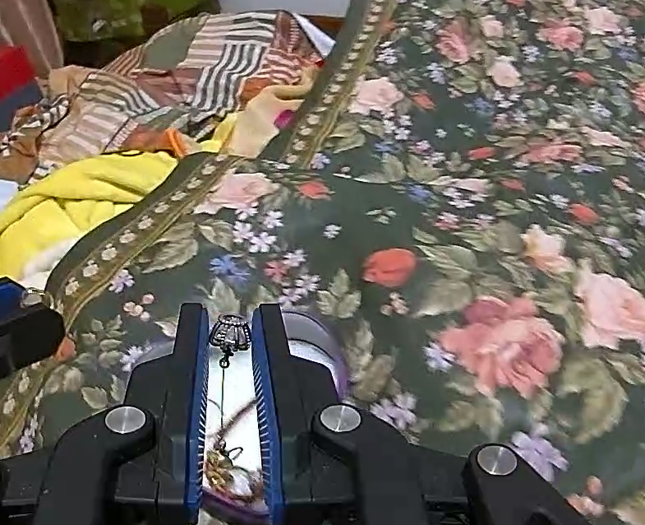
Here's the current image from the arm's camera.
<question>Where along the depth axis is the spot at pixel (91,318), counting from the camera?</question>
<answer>about 28.0 cm</answer>
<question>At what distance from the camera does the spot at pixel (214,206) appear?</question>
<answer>about 33.9 cm</answer>
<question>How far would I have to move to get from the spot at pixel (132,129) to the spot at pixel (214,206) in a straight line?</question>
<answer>about 50.2 cm</answer>
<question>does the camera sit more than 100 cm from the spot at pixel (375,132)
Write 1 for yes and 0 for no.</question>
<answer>0</answer>
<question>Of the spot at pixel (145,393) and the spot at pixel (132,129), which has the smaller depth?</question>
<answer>the spot at pixel (145,393)</answer>
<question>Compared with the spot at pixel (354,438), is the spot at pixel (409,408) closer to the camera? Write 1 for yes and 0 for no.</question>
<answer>0</answer>
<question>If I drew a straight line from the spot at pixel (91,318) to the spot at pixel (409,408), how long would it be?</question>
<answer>about 18.8 cm</answer>
